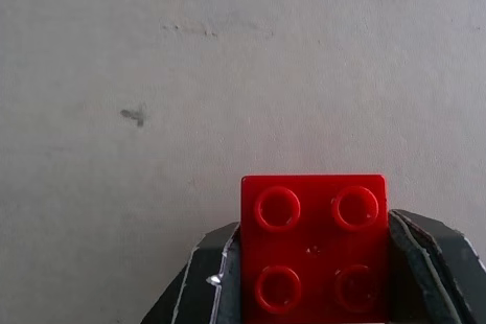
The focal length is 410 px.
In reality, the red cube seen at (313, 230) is 2.9 cm wide.
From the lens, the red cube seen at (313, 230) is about 8.4 cm away.
